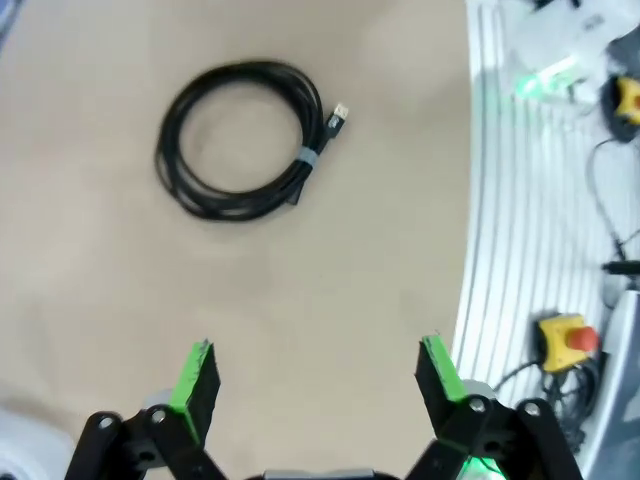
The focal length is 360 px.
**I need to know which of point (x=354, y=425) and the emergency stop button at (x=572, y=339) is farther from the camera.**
I'd go with the emergency stop button at (x=572, y=339).

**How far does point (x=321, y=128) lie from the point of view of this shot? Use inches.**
Maybe 12.4 in.

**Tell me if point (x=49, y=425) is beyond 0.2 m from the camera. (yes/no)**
Yes

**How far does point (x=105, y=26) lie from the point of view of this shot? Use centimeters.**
It's about 30.6 cm away.

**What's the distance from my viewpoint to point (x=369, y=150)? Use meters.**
The camera is 0.333 m from point (x=369, y=150).

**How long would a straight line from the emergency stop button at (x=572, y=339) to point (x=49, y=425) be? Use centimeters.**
~69.4 cm

